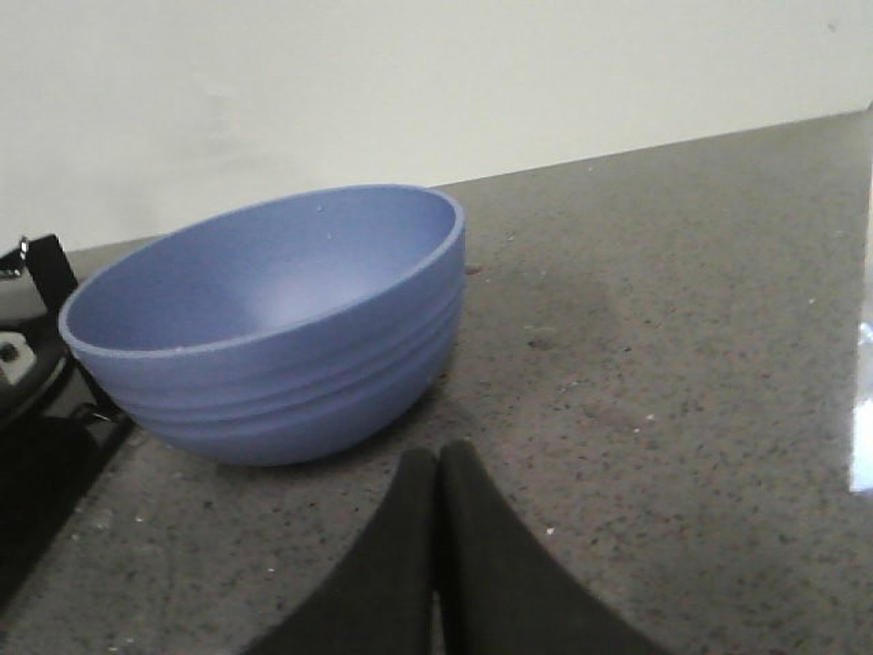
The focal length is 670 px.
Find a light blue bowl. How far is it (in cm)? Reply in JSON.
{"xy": [270, 333], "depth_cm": 18.5}
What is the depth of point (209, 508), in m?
0.241
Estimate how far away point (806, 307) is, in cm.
28.2
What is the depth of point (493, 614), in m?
0.067
